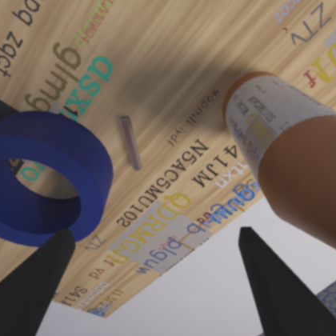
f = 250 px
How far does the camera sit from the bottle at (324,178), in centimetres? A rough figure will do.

around 9 centimetres

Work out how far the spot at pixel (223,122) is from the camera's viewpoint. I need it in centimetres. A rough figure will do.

around 22 centimetres

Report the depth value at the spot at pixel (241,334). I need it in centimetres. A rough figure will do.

around 44 centimetres

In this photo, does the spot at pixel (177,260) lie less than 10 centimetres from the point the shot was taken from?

no

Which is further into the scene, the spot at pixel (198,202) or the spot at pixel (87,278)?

the spot at pixel (87,278)

